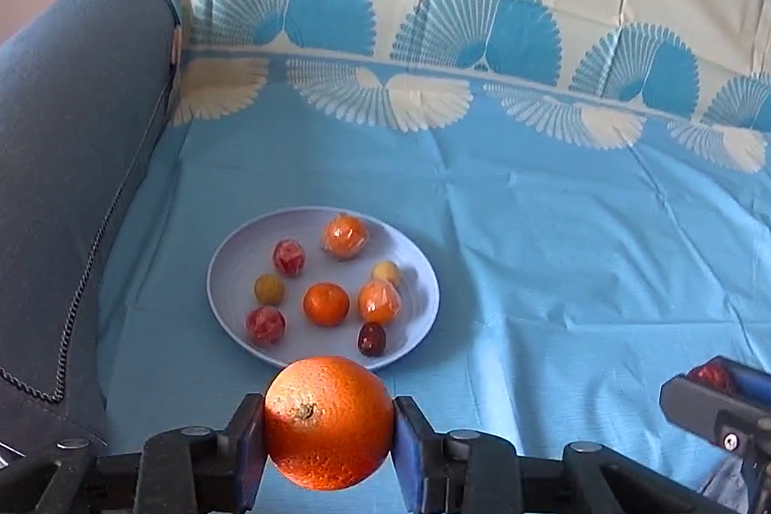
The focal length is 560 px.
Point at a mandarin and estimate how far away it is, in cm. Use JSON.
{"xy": [327, 303], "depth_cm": 45.6}
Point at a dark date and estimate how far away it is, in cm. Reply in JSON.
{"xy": [372, 339], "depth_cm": 44.3}
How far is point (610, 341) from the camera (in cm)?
48.2
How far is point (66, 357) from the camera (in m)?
0.366
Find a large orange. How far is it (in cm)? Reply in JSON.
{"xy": [328, 423], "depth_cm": 13.4}
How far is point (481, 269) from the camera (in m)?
0.541
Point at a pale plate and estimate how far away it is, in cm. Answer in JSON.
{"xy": [417, 298], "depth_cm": 48.7}
